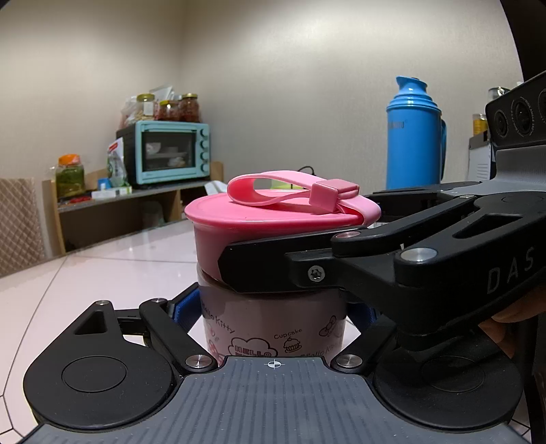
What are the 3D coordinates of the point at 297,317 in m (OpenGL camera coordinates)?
(0.009, -0.037, -0.098)

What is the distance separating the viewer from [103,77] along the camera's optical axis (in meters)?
0.93

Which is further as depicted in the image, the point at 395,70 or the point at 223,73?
the point at 223,73

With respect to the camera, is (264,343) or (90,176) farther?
(90,176)

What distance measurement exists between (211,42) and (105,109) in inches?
27.62

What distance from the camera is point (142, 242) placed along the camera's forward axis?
1.607 feet

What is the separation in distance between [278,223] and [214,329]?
0.06 meters

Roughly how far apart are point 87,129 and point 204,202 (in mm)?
1281

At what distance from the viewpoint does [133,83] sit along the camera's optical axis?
1094mm

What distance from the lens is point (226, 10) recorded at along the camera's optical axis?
42.16 inches

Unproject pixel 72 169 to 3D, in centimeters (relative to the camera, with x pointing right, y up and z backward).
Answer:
(-85.6, 23.8, -81.7)

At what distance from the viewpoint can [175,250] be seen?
45.6cm

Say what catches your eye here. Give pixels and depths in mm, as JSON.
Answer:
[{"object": "bottle", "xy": [273, 324], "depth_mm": 99}]

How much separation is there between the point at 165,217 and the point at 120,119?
1.960ft

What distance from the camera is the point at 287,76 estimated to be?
101.8 cm

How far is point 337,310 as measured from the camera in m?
0.11

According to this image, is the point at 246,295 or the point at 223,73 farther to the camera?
the point at 223,73

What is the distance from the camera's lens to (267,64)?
3.439ft
